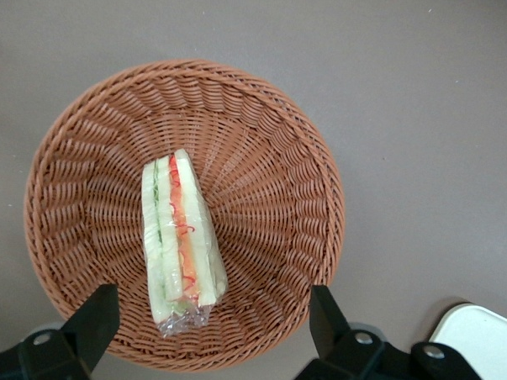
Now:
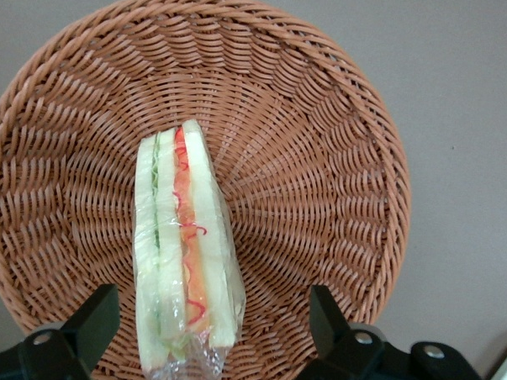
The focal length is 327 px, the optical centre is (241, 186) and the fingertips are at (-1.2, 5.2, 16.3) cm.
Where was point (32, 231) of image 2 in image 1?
[64, 238]
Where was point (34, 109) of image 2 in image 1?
[65, 147]
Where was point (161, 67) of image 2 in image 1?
[156, 110]
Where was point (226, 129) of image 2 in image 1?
[207, 154]
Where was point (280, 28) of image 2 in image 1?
[241, 83]
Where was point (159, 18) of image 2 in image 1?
[154, 80]
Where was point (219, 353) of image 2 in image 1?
[205, 309]
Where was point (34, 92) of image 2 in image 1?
[65, 135]
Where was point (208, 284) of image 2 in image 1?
[196, 264]
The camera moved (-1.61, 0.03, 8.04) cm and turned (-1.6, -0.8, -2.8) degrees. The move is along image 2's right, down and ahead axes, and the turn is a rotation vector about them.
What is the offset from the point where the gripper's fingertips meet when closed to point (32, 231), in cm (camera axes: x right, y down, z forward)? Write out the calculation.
In image 1: (64, 238)
Lens distortion: small
Corrected for the turn = (64, 238) rotated by (1.6, 0.8, 2.8) degrees = (68, 220)
Shift in x = 68 - 32 = 36 px
Pixels from centre = 68 - 241 = -173 px
Depth = (focal length × move right - pixels from centre × move ahead) / shift = (327 × (-1.61) - (-173) × 8.04) / 36 = (-526.47 - (-1390.92)) / 36 = 864.45 / 36 = 24.0 cm
Right of the camera ≈ -15.5 cm
Down from the camera ≈ 3.4 cm
From the fingertips = (right, down, depth) - fingertips = (-15.5, 3.4, 24.0) - (-1.2, 5.2, 16.3) = (-14.3, -1.8, 7.7) cm
Between the fingers? no
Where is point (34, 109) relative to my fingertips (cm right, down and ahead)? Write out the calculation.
In image 1: (65, 147)
Lens distortion: small
Corrected for the turn = (65, 147) rotated by (1.6, 0.8, 2.8) degrees = (72, 130)
Shift in x = 72 - 34 = 38 px
Pixels from centre = 72 - 241 = -169 px
Depth = (focal length × move right - pixels from centre × move ahead) / shift = (327 × (-1.61) - (-169) × 8.04) / 38 = (-526.47 - (-1358.76)) / 38 = 832.29 / 38 = 21.9 cm
Right of the camera = (x - centre x) × depth / focal length = (34 - 241) × 21.9 / 327 = -13.9 cm
Down from the camera = (y - centre y) × depth / focal length = (109 - 186) × 21.9 / 327 = -5.2 cm
From the fingertips = (right, down, depth) - fingertips = (-13.9, -5.2, 21.9) - (-1.2, 5.2, 16.3) = (-12.7, -10.4, 5.6) cm
Between the fingers? no
